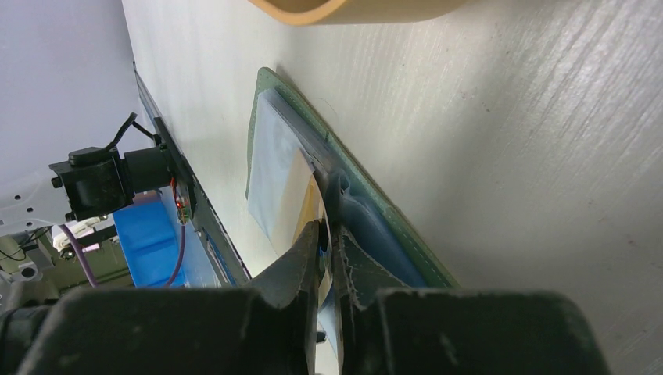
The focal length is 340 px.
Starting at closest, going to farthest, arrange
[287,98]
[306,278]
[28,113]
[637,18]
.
[637,18] → [306,278] → [287,98] → [28,113]

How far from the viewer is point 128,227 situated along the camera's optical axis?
0.79 meters

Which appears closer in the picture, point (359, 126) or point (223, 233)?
point (359, 126)

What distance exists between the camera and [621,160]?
6.6cm

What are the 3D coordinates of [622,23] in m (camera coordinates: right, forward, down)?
(0.053, 0.061, -0.030)

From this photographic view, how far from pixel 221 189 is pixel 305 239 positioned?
0.24m

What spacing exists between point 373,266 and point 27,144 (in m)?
0.83

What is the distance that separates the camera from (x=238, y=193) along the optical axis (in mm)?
287

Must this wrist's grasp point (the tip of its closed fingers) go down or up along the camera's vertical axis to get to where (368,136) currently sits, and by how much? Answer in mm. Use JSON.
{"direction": "up", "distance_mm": 36}

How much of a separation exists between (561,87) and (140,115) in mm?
829

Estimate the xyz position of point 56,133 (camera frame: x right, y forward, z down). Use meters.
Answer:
(-0.549, 0.673, -0.112)

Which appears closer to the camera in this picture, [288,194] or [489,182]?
[489,182]

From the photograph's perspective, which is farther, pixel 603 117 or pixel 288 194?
pixel 288 194

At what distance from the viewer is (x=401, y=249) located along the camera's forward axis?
120 mm

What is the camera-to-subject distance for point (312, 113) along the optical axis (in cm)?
15.0

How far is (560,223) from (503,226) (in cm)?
1.4

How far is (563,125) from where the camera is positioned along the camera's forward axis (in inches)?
2.85

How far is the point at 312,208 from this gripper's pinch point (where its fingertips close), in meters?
0.01

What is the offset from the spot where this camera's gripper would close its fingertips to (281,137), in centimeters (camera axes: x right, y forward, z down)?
(-2.1, 0.8, -4.0)

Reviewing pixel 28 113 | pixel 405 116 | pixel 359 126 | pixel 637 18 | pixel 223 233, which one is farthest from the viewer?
pixel 28 113

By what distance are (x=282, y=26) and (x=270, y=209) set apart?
96mm

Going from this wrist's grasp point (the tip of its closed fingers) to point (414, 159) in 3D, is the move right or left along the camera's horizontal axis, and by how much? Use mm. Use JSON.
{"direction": "right", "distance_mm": 29}

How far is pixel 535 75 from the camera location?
2.93 inches

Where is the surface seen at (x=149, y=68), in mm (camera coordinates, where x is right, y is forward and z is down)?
(-279, 519, -186)

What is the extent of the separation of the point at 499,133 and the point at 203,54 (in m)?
0.25

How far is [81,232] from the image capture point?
1.31 m

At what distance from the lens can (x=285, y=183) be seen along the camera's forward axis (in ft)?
0.55
